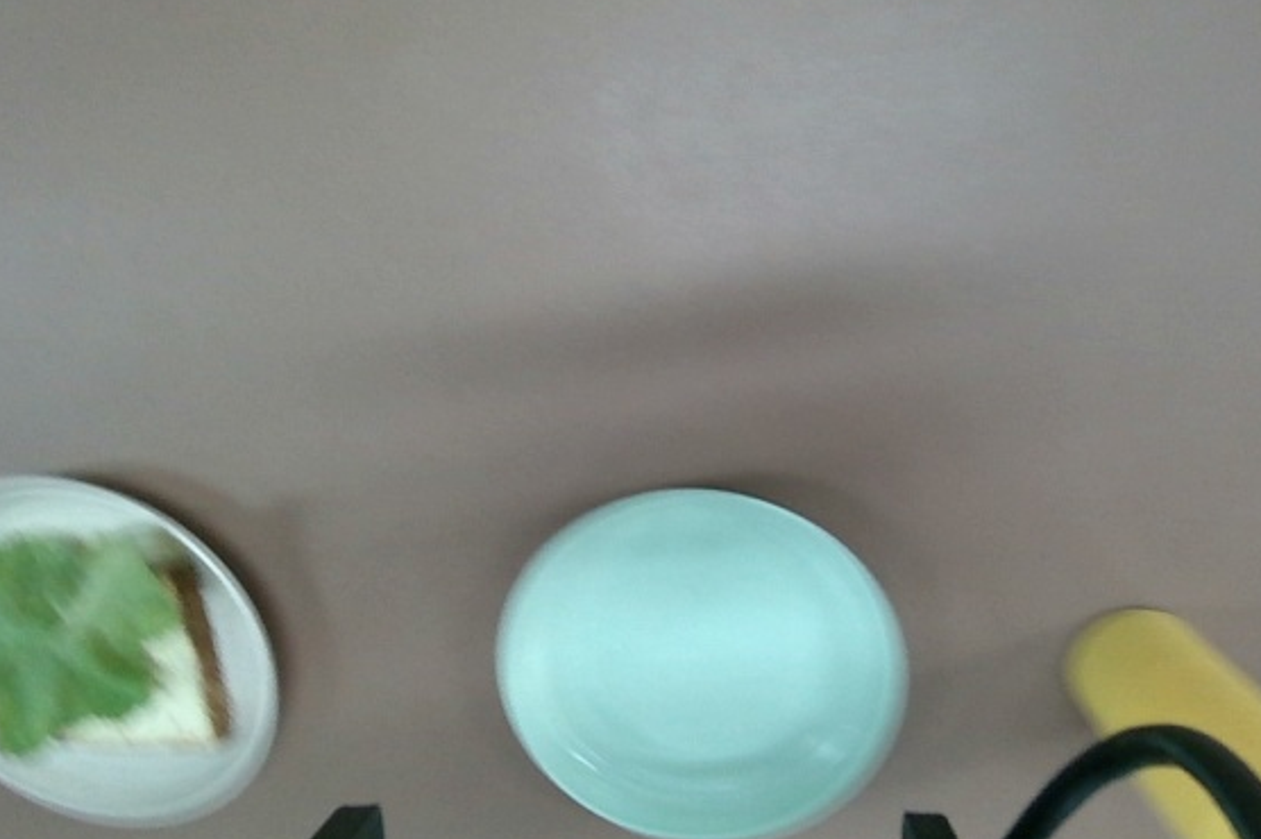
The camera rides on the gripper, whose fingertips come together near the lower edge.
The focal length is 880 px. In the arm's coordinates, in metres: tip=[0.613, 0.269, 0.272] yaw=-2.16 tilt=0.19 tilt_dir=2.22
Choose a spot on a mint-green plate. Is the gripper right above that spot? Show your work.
Mint-green plate: pixel (699, 654)
Where the gripper would land: (717, 466)
Error right in the picture ≈ -0.009 m
Error up in the picture ≈ -0.101 m
Picture right, in the arm's axes = (cos(yaw), sin(yaw)) = (cos(-2.16), sin(-2.16)) = (-0.556, -0.831)
Picture up, in the arm's axes = (-sin(yaw), cos(yaw)) = (0.831, -0.556)
Move = error right * picture right + error up * picture up = -0.009 * (-0.556, -0.831) + (-0.101) * (0.831, -0.556) = (-0.079, 0.064) m
New position = tip + move = (0.613, 0.269) + (-0.079, 0.064) = (0.534, 0.333) m
Length of the move = sqrt((-0.079)^2 + 0.064^2) = 0.102 m
Lined up (within 0.02 m)? 0.102 >= 0.02, so no
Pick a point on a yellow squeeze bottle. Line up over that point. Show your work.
Yellow squeeze bottle: pixel (1139, 665)
Where the gripper would land: (717, 466)
Error right in the picture ≈ 0.198 m
Error up in the picture ≈ -0.083 m
Picture right, in the arm's axes = (cos(yaw), sin(yaw)) = (cos(-2.16), sin(-2.16)) = (-0.556, -0.831)
Picture up, in the arm's axes = (-sin(yaw), cos(yaw)) = (0.831, -0.556)
Move = error right * picture right + error up * picture up = 0.198 * (-0.556, -0.831) + (-0.083) * (0.831, -0.556) = (-0.179, -0.118) m
New position = tip + move = (0.613, 0.269) + (-0.179, -0.118) = (0.434, 0.151) m
Length of the move = sqrt((-0.179)^2 + (-0.118)^2) = 0.214 m
Lined up already (within 0.02 m)? 0.214 >= 0.02, so no
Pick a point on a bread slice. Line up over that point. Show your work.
Bread slice: pixel (187, 713)
Where the gripper would land: (717, 466)
Error right in the picture ≈ -0.288 m
Error up in the picture ≈ -0.137 m
Picture right, in the arm's axes = (cos(yaw), sin(yaw)) = (cos(-2.16), sin(-2.16)) = (-0.556, -0.831)
Picture up, in the arm's axes = (-sin(yaw), cos(yaw)) = (0.831, -0.556)
Move = error right * picture right + error up * picture up = -0.288 * (-0.556, -0.831) + (-0.137) * (0.831, -0.556) = (0.046, 0.316) m
New position = tip + move = (0.613, 0.269) + (0.046, 0.316) = (0.659, 0.585) m
Length of the move = sqrt(0.046^2 + 0.316^2) = 0.319 m
Lined up already (within 0.02 m)? 0.319 >= 0.02, so no
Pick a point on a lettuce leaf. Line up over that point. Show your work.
Lettuce leaf: pixel (71, 608)
Where the gripper would land: (717, 466)
Error right in the picture ≈ -0.336 m
Error up in the picture ≈ -0.074 m
Picture right, in the arm's axes = (cos(yaw), sin(yaw)) = (cos(-2.16), sin(-2.16)) = (-0.556, -0.831)
Picture up, in the arm's axes = (-sin(yaw), cos(yaw)) = (0.831, -0.556)
Move = error right * picture right + error up * picture up = -0.336 * (-0.556, -0.831) + (-0.074) * (0.831, -0.556) = (0.125, 0.320) m
New position = tip + move = (0.613, 0.269) + (0.125, 0.320) = (0.738, 0.589) m
Length of the move = sqrt(0.125^2 + 0.320^2) = 0.344 m
Lined up already (within 0.02 m)? 0.344 >= 0.02, so no
